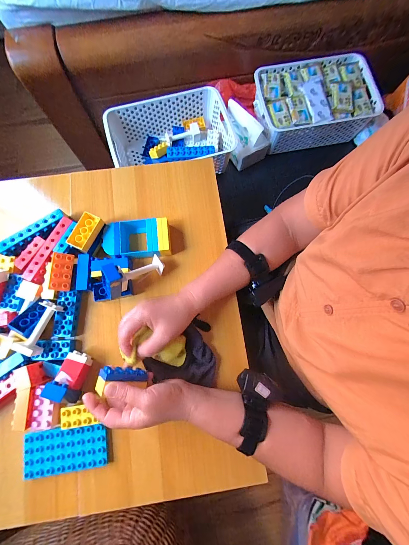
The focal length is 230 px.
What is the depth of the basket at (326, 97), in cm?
65.9
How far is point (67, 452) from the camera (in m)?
0.363
